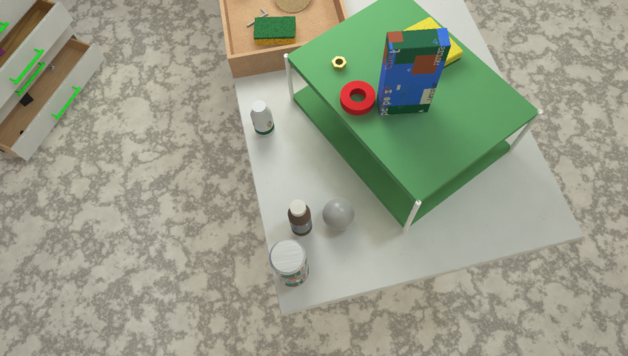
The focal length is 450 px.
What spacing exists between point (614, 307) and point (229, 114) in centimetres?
151.8

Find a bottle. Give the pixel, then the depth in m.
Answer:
[300, 218], 0.848 m

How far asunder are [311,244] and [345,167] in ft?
0.626

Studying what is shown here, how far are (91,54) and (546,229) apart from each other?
1791 mm

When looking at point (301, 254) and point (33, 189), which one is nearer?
point (301, 254)

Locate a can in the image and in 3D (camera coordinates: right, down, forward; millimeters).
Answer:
[289, 262], at (-42, 149, 786)

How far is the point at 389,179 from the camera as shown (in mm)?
958

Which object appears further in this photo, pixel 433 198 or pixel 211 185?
pixel 211 185

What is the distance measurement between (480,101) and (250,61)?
528 mm

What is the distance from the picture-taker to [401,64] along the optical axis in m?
0.719

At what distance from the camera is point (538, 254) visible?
152.5cm

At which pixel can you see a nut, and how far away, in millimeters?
(338, 60), 906 millimeters

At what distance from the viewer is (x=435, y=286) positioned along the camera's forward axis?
149.4 centimetres

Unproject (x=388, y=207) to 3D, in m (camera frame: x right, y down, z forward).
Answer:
(0.156, 0.061, 0.935)

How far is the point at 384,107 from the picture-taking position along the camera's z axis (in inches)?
32.76

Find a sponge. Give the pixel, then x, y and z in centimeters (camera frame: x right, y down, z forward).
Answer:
(275, 30), at (-9.8, -36.9, 111.9)

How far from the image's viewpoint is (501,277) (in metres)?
1.498

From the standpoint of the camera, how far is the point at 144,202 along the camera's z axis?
65.34 inches

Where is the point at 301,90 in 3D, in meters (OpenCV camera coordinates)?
(-0.031, -0.207, 1.060)

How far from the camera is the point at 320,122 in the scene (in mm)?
1022

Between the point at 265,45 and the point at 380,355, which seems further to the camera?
the point at 380,355
